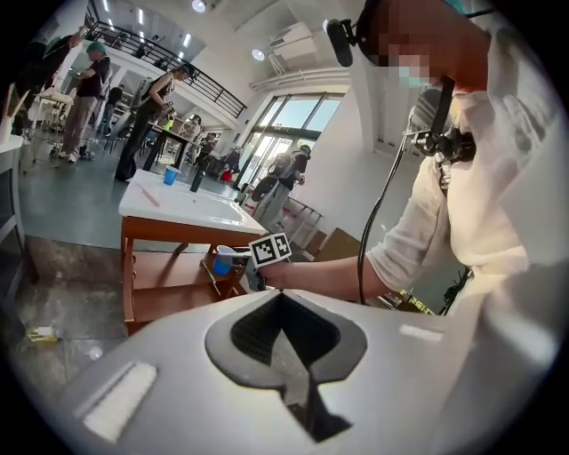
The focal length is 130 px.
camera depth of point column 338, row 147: 254.8 cm
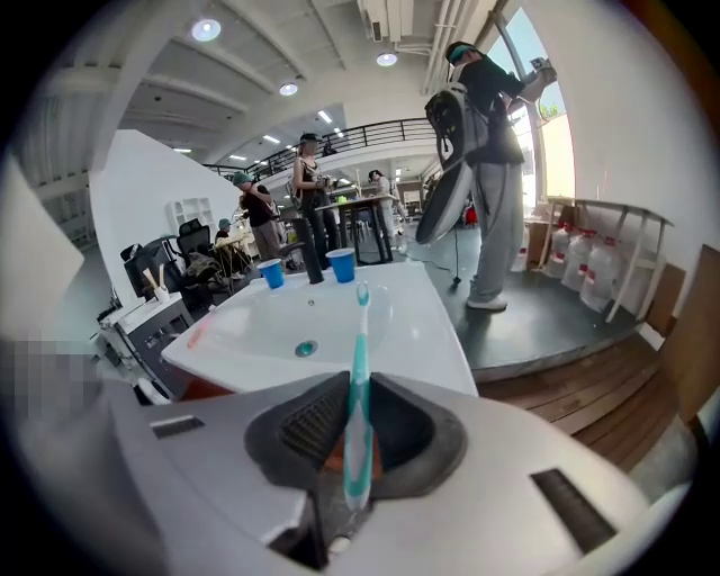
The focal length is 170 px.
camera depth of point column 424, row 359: 18.8 cm
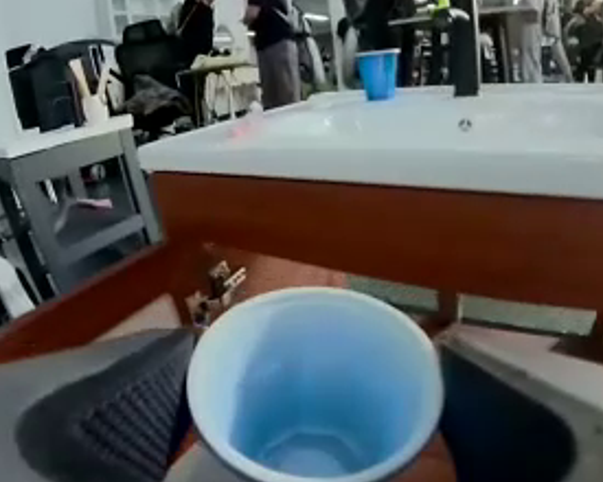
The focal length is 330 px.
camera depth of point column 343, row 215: 23.8 cm
